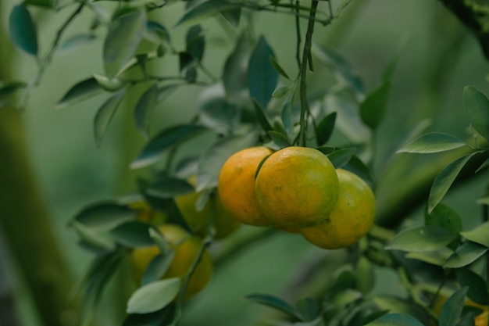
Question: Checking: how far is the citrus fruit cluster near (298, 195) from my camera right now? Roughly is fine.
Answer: Around 83 cm

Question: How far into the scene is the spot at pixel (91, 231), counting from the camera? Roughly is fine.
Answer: Around 109 cm

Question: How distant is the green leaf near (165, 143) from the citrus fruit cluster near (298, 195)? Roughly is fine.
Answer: Around 26 cm

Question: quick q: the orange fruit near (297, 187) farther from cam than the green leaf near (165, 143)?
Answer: No

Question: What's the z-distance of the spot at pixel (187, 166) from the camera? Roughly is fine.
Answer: Around 112 cm

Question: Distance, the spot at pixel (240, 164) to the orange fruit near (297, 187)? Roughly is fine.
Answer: Around 8 cm

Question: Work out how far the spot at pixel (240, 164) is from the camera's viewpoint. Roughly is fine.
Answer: Around 89 cm

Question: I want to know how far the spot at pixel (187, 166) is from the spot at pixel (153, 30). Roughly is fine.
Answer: Around 14 cm

